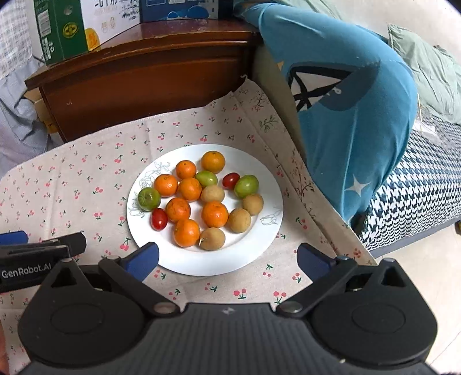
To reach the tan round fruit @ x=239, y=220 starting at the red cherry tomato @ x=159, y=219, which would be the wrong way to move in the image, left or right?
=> left
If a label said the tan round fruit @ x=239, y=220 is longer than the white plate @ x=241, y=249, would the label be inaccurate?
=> yes
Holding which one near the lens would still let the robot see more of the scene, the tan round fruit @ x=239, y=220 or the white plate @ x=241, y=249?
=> the tan round fruit
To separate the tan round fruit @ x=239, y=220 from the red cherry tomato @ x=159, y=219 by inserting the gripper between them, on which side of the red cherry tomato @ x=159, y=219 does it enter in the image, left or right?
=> right
